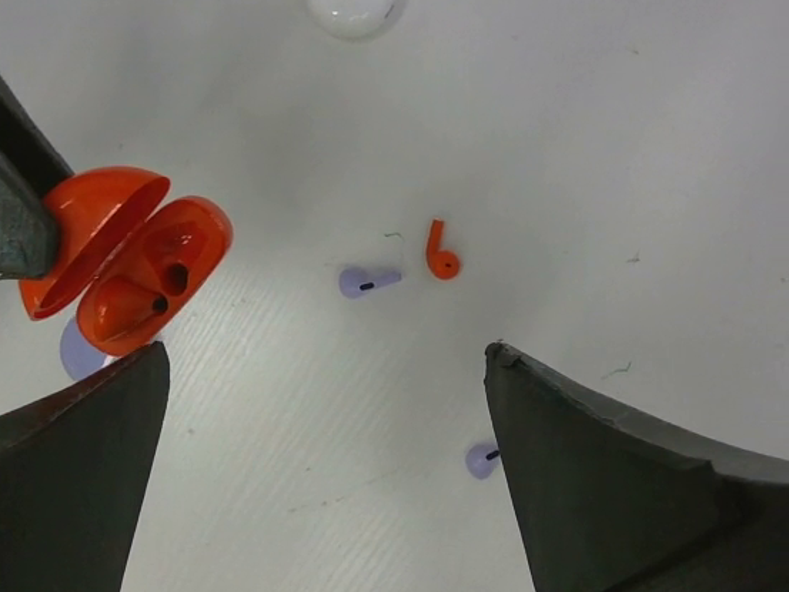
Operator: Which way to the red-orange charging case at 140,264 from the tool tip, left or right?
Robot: left
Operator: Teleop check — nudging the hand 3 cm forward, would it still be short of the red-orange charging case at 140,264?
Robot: nope
